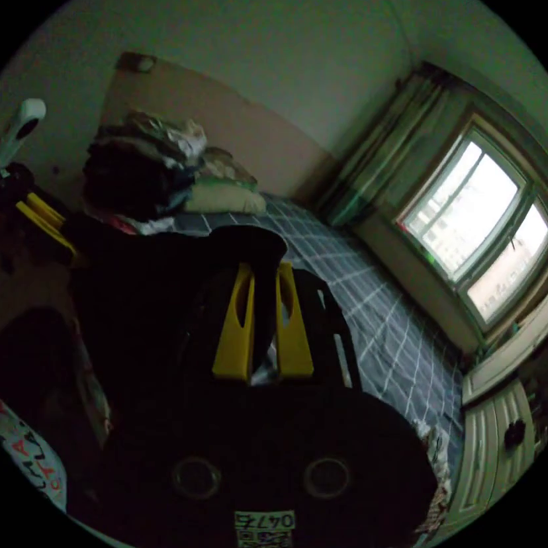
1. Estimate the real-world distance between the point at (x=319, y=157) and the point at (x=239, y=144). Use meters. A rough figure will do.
0.9
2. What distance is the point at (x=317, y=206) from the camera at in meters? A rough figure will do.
2.0
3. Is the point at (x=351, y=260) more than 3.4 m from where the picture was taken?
No.
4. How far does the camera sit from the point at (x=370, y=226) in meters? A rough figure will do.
1.9
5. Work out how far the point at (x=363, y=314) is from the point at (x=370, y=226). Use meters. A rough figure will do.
1.3
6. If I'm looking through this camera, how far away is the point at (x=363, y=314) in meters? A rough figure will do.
1.0
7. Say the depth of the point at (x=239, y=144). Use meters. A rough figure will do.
1.1
